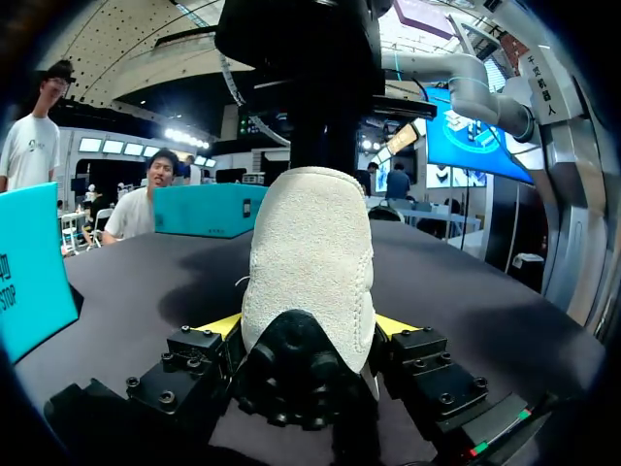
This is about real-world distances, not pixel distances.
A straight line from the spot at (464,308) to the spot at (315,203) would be 24.4 cm long.
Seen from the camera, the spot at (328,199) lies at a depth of 7.1 cm.
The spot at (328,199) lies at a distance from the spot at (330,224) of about 0.9 cm.
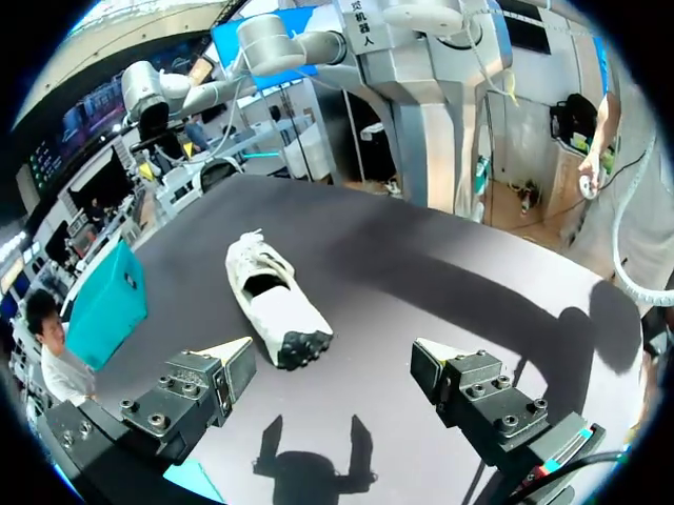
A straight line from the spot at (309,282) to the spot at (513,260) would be 37.3 cm long.
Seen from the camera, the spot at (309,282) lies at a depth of 38.2 cm.
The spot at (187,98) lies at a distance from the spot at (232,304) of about 64.9 cm.
